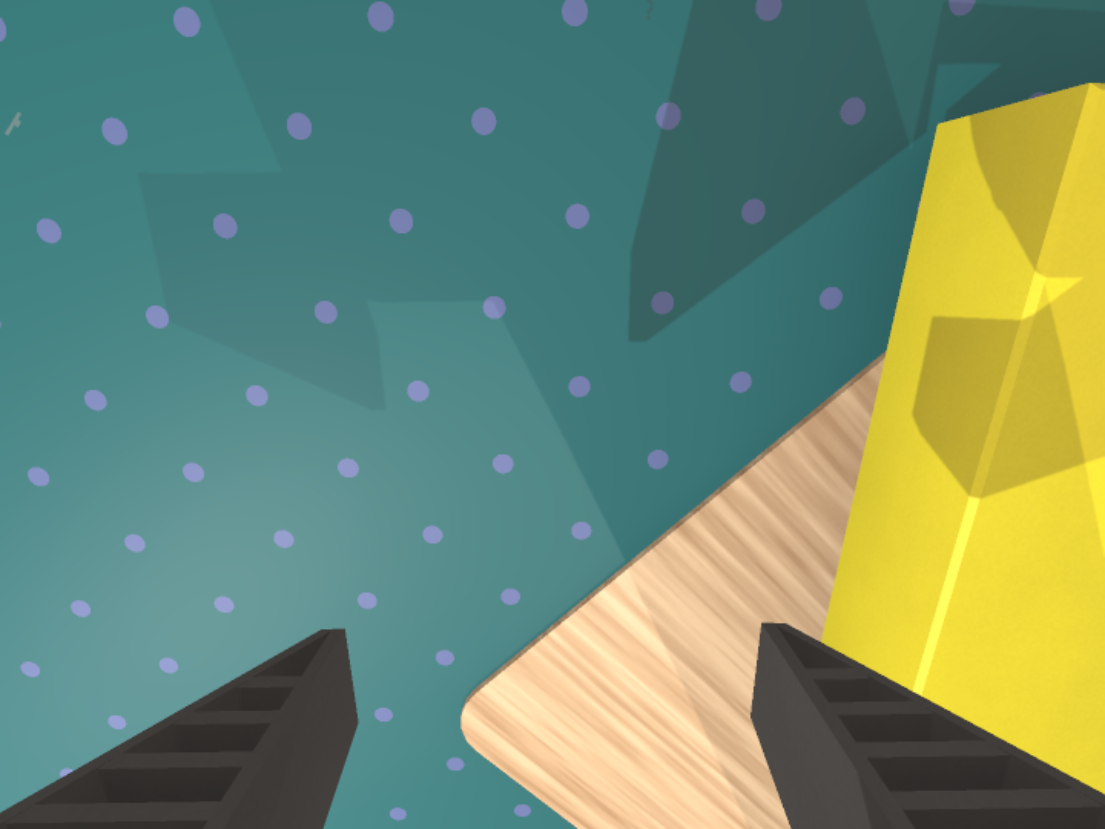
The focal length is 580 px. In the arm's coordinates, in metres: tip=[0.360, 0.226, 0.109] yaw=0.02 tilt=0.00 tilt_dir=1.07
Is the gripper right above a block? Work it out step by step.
Block: pixel (993, 441)
Going straight down, the gripper lands at: (551, 493)
Error right in the image ≈ 0.080 m
Error up in the image ≈ 0.028 m
Image right, in the arm's axes = (cos(yaw), sin(yaw)) = (cos(0.02), sin(0.02)) = (1.000, 0.020)
Image up, in the arm's axes = (-sin(yaw), cos(yaw)) = (-0.020, 1.000)
Move = error right * image right + error up * image up = 0.080 * (1.000, 0.020) + 0.028 * (-0.020, 1.000) = (0.079, 0.030) m
Target = tip + move = (0.360, 0.226) + (0.079, 0.030) = (0.439, 0.256) m
Distance to move = sqrt(0.079^2 + 0.030^2) = 0.085 m
Lined up (within 0.02 m)? 0.085 >= 0.02, so no
